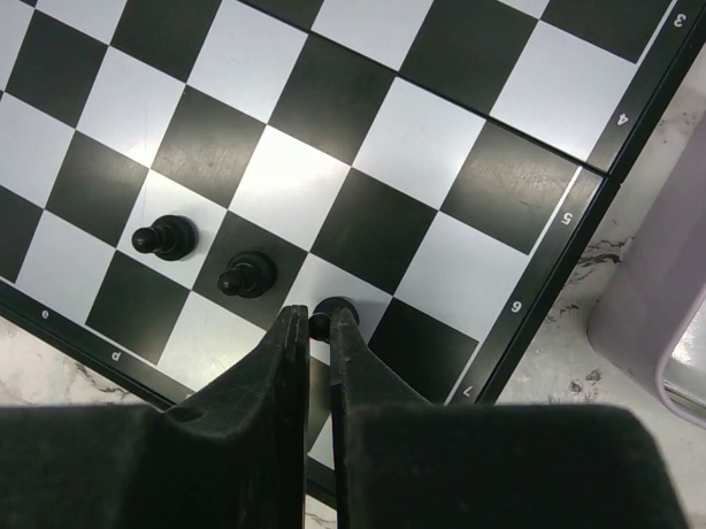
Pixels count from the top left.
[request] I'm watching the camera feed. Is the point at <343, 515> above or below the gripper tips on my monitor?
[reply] below
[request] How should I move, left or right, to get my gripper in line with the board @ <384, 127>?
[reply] right
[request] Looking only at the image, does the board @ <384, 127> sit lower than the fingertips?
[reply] no
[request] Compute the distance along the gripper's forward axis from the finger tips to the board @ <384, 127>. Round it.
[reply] about 5 cm
